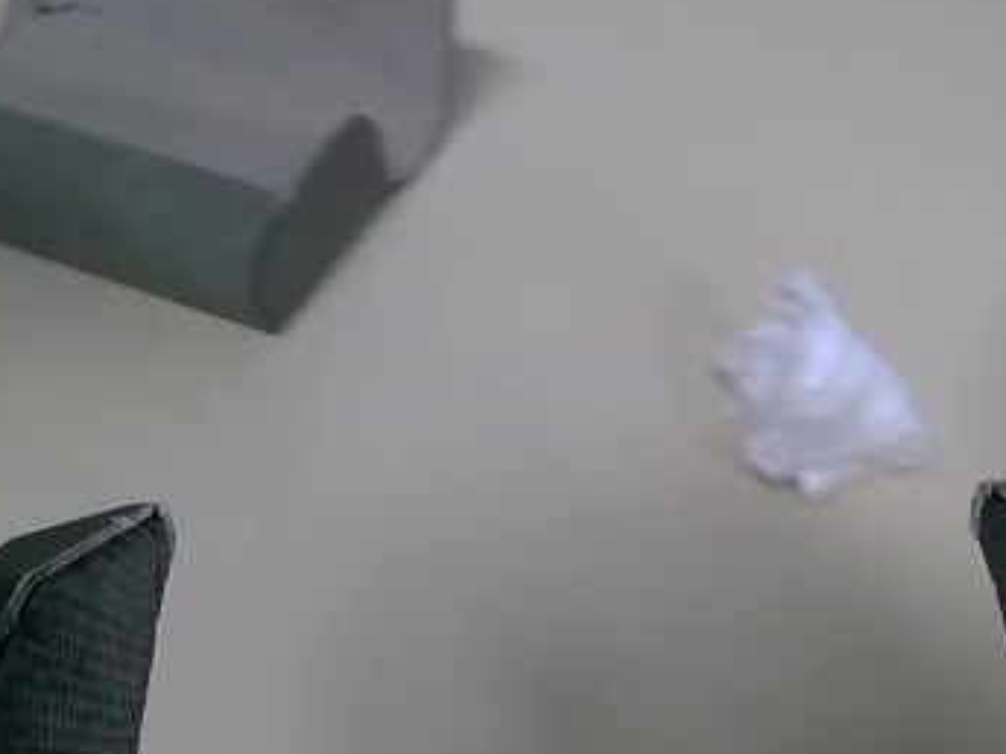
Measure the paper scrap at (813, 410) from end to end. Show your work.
Real size: about 3.9 cm
Edges: (743, 328), (869, 475)
Apparent size = sqrt((869 - 743)^2 + (475 - 328)^2) = 194 px
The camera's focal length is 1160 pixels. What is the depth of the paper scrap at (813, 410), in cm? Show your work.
Depth = focal length * real size / apparent size = 1160 * 3.9 / 194 = 23.3 cm
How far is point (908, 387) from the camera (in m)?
0.246
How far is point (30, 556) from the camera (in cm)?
7.9
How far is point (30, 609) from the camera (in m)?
0.072
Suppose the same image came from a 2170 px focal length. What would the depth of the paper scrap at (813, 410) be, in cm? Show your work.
Depth = focal length * real size / apparent size = 2170 * 3.9 / 194 = 43.6 cm
